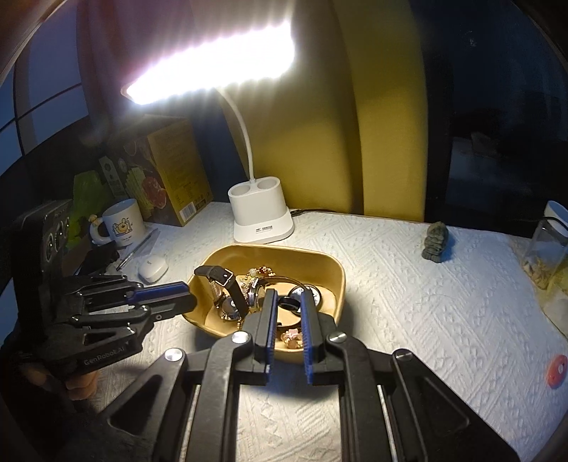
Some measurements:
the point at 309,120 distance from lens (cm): 29.6
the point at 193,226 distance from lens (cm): 43.0
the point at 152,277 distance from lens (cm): 29.9
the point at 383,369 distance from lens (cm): 6.2
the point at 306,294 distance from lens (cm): 11.5
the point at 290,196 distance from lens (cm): 40.3
